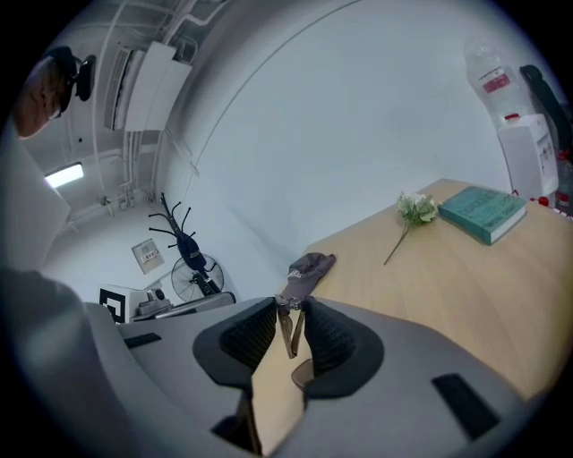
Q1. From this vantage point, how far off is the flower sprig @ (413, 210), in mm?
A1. 391mm

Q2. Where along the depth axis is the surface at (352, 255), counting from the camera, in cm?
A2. 54.5cm

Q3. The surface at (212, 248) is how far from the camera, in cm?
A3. 189.7cm

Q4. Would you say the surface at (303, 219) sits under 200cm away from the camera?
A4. yep

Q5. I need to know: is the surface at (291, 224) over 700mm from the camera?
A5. yep

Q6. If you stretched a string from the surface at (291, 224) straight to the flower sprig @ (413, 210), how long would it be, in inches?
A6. 33.3in

